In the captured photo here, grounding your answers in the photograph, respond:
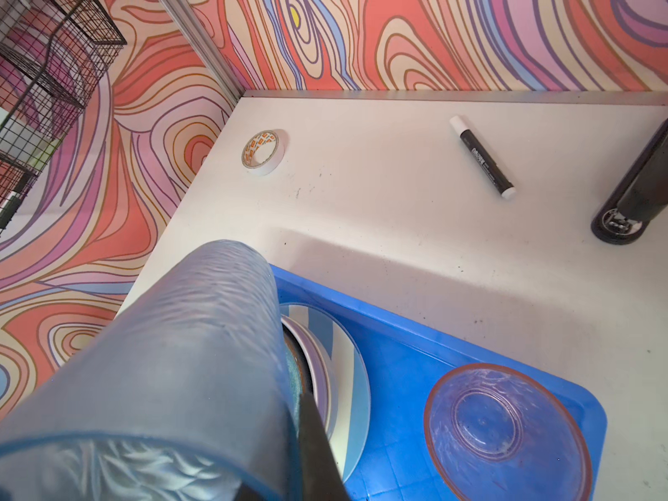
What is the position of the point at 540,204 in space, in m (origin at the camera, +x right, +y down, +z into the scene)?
(0.242, -0.052, 0.380)

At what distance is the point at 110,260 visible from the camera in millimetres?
583

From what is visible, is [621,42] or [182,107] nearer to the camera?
[621,42]

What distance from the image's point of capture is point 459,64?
47.0cm

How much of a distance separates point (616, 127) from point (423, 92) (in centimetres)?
25.7

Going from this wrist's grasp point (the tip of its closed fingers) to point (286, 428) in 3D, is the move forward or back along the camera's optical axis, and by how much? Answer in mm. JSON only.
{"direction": "back", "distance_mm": 20}

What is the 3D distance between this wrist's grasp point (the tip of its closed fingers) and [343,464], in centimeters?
25.8

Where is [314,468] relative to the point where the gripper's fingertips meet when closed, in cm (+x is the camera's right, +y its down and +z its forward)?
(1.1, -0.4, -3.0)

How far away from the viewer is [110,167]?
534 mm

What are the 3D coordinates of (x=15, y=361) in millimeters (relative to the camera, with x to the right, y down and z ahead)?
(-642, 210, 472)

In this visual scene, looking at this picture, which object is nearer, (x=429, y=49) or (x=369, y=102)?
(x=429, y=49)

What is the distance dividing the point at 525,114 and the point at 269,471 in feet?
1.671

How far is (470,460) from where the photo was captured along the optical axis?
200mm

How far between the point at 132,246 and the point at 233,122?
37.8cm

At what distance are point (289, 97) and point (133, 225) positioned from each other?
0.468 metres

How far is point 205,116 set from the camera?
68.9cm

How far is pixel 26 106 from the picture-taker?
37.5cm

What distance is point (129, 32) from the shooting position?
1.652 feet

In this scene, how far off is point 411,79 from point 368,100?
7.7 cm

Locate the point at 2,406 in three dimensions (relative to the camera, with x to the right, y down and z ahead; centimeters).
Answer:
(-67.6, 30.1, 47.5)

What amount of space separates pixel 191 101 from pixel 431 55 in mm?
536

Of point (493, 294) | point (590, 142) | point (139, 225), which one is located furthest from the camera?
point (139, 225)

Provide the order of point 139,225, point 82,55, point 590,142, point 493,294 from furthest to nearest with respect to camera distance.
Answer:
1. point 139,225
2. point 82,55
3. point 590,142
4. point 493,294

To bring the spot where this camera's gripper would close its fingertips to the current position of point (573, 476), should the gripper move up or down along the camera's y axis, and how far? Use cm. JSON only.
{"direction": "down", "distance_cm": 6.9}

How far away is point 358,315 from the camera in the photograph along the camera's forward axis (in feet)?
1.032

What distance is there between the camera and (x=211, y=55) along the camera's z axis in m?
0.642
